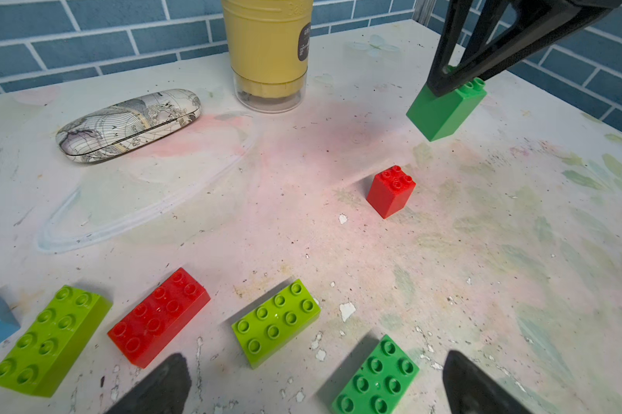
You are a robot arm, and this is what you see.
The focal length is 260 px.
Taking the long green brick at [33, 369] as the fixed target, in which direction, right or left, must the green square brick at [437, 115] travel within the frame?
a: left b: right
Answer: a
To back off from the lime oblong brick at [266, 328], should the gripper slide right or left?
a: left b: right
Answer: b
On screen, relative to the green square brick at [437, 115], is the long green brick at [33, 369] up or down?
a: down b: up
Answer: a
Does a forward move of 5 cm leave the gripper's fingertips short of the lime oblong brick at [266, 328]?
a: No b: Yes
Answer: b
